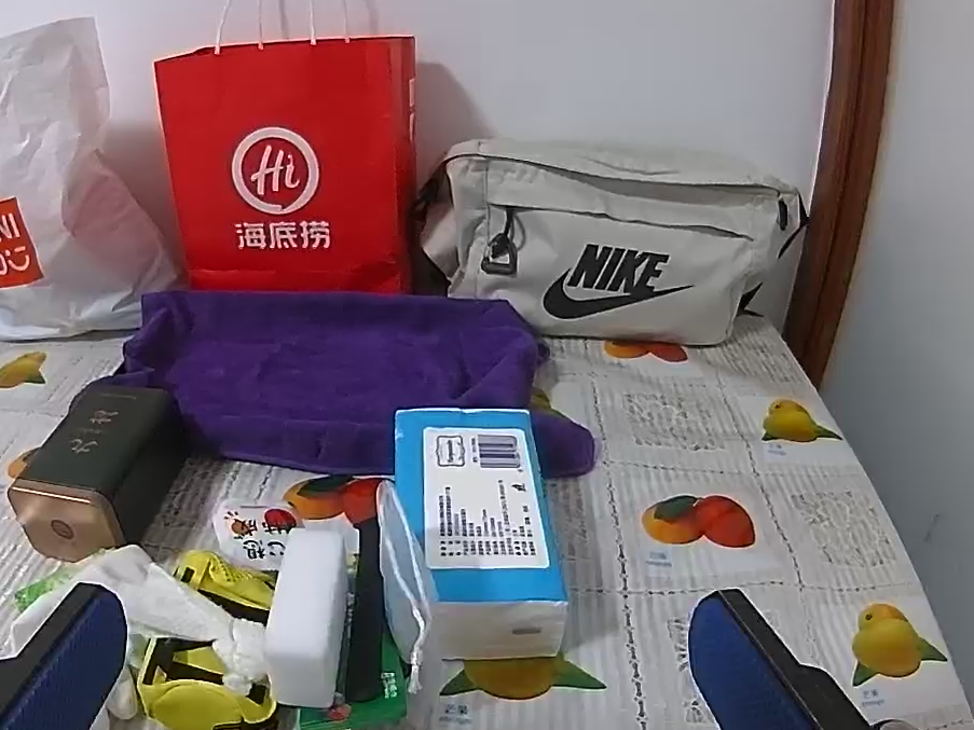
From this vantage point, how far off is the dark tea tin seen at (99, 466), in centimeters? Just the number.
38.6
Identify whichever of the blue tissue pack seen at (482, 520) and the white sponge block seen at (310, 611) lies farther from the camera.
blue tissue pack
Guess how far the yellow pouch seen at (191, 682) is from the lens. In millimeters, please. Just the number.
293
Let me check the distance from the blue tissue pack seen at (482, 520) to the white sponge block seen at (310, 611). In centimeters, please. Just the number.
10.9
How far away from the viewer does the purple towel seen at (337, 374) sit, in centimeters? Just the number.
57.5
